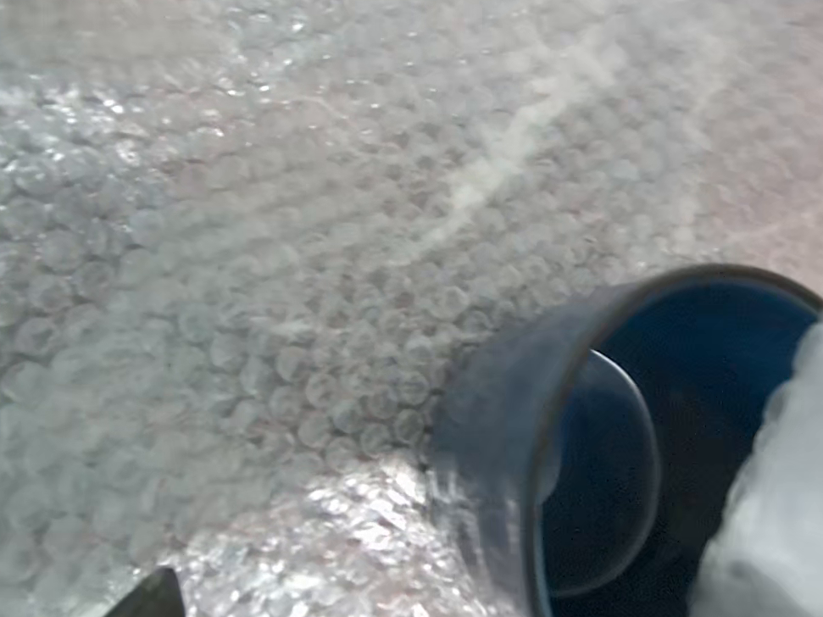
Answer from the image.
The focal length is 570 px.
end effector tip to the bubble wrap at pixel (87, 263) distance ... 0.13 meters
